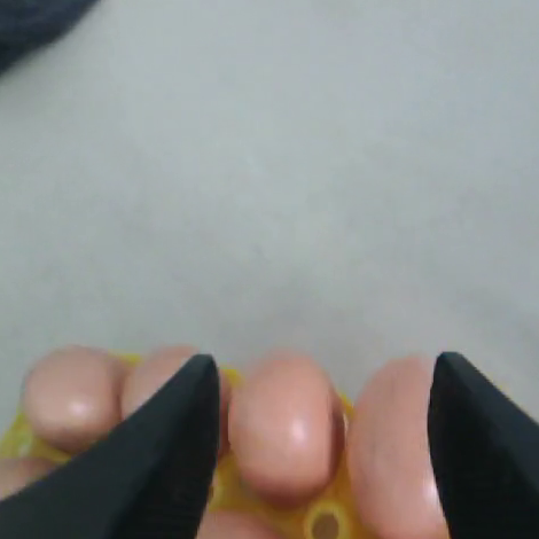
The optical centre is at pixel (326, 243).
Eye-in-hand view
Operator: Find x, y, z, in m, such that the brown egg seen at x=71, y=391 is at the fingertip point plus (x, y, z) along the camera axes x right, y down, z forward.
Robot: -0.099, 0.022, 0.111
